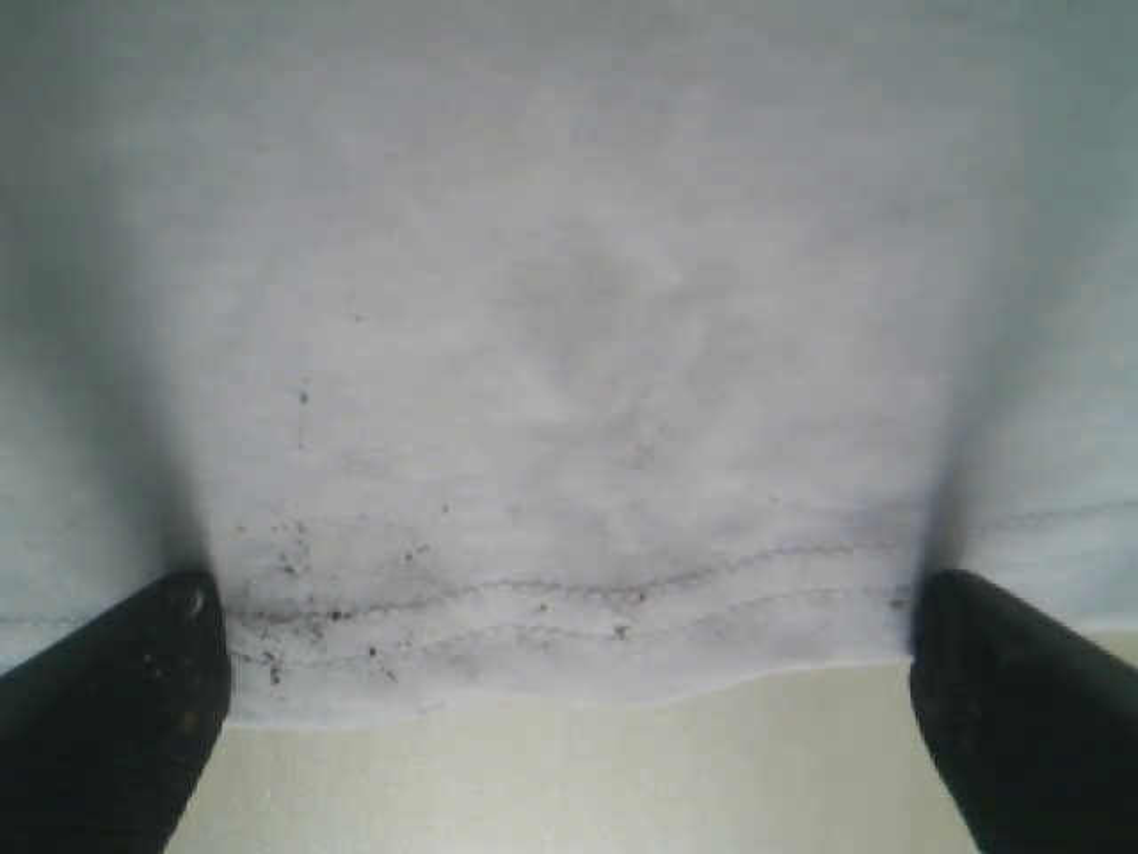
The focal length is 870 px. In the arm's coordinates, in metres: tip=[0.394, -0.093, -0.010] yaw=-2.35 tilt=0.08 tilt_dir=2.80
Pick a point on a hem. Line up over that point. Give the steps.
Hem: at (571, 605)
Where the gripper would land: (578, 642)
Gap right in the image ≈ -0.001 m
Gap up in the image ≈ 0.004 m
Image right, in the arm's axes = (cos(yaw), sin(yaw)) = (cos(-2.35), sin(-2.35)) = (-0.703, -0.711)
Image up, in the arm's axes = (-sin(yaw), cos(yaw)) = (0.711, -0.703)
Move = gap right × image right + gap up × image up = -0.001 × (-0.703, -0.711) + 0.004 × (0.711, -0.703) = (0.004, -0.002) m
Goal = tip + move = (0.394, -0.093) + (0.004, -0.002) = (0.398, -0.095) m
Distance to move = √(0.004² + (-0.002)²) = 0.004 m
Already lined up (within 0.02 m)? 0.004 < 0.02, so yes
